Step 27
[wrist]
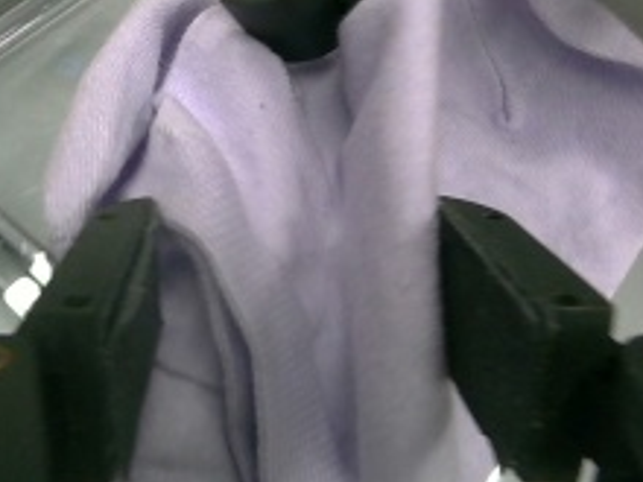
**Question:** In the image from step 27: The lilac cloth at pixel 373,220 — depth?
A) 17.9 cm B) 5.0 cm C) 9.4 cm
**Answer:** C) 9.4 cm

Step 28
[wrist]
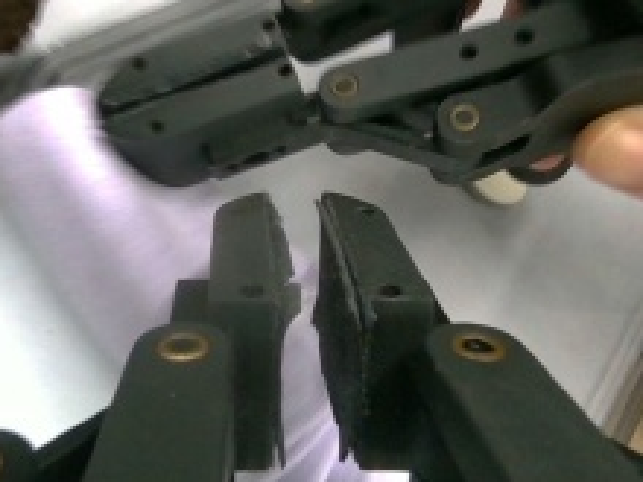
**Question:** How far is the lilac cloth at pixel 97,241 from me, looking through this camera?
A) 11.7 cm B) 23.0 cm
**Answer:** A) 11.7 cm

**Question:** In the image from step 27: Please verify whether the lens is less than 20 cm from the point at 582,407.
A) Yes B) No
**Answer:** A) Yes

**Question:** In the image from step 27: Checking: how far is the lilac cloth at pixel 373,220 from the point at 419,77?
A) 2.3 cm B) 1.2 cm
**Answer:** A) 2.3 cm

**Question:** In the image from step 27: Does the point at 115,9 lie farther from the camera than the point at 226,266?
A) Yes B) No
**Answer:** A) Yes

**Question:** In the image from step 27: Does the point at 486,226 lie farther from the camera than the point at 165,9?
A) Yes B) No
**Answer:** B) No

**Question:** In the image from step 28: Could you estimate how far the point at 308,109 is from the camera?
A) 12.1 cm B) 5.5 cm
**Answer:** A) 12.1 cm

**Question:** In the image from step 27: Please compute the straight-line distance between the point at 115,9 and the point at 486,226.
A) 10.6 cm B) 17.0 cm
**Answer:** A) 10.6 cm

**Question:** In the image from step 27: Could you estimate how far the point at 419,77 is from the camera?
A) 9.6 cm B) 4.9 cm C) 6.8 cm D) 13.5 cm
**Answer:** A) 9.6 cm

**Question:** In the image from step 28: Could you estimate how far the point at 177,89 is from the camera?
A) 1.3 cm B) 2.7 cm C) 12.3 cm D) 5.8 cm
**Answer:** C) 12.3 cm

